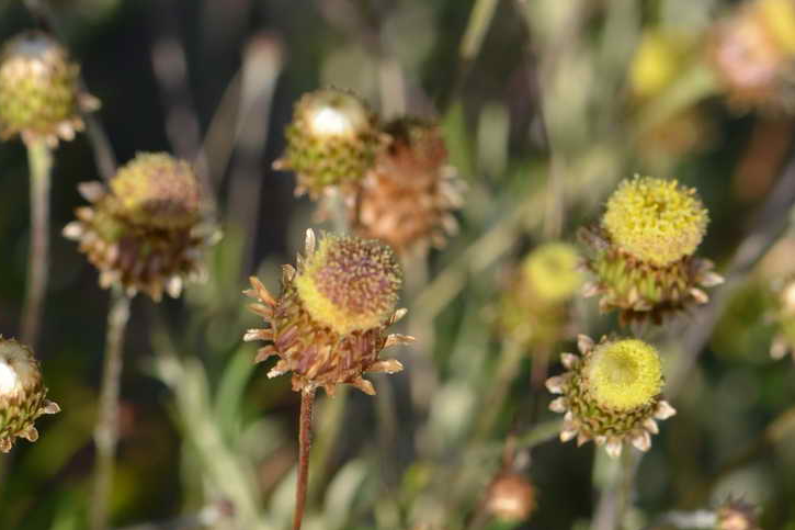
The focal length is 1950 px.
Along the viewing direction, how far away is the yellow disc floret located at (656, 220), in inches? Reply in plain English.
That's 6.2 in.
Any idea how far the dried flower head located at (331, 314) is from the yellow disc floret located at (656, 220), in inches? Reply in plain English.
roughly 1.1 in
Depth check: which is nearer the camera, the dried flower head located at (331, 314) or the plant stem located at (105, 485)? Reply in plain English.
Looks like the dried flower head.
